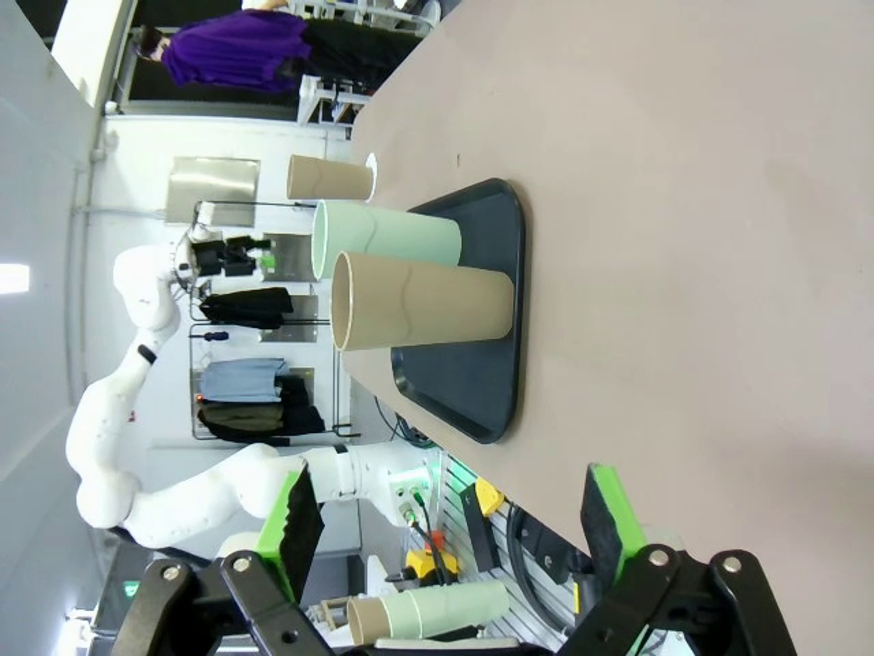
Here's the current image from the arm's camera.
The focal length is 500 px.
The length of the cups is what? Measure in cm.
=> About 16.8 cm, I think.
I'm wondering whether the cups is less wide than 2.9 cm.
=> no
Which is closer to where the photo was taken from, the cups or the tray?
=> The cups is closer to the camera.
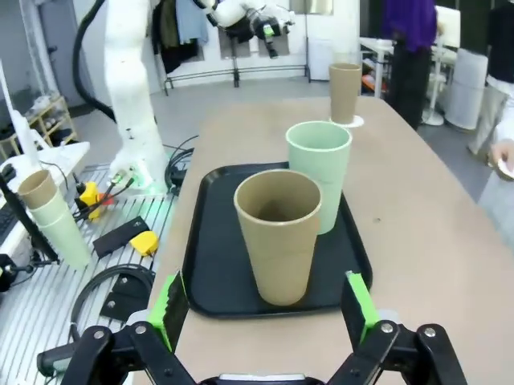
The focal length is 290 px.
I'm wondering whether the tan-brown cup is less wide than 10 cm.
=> yes
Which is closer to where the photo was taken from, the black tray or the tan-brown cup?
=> The tan-brown cup is closer to the camera.
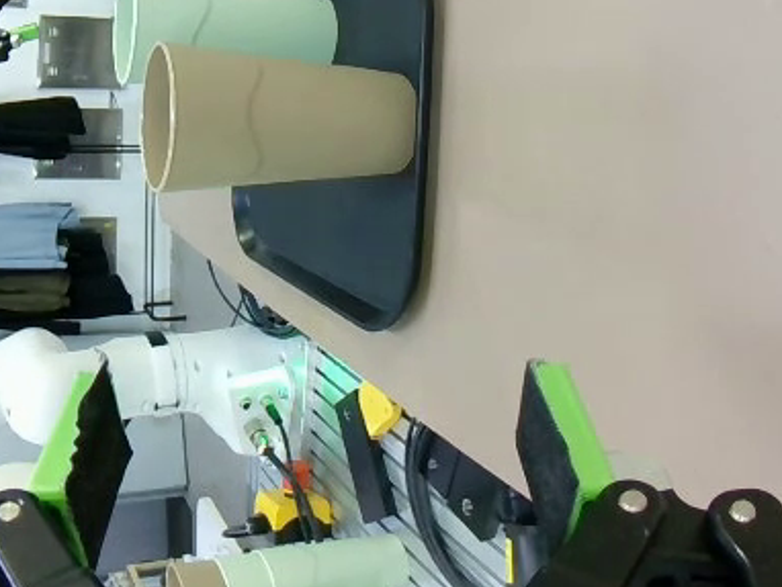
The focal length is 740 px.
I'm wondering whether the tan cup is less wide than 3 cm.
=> no
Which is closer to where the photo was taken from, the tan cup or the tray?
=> The tan cup is closer to the camera.
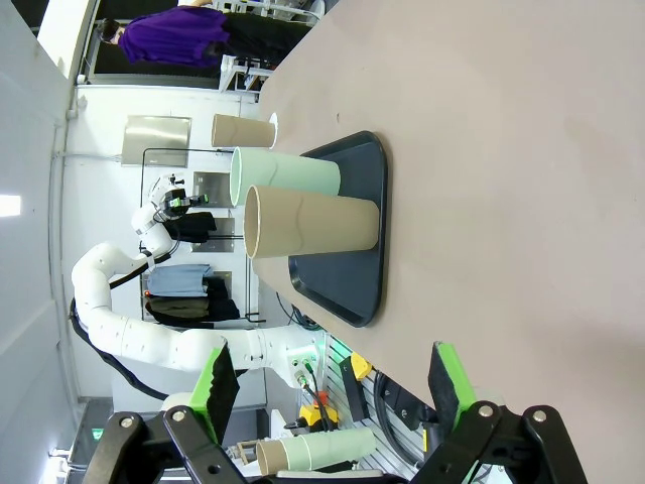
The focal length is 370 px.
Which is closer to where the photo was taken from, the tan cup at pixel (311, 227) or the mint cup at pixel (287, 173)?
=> The tan cup is closer to the camera.
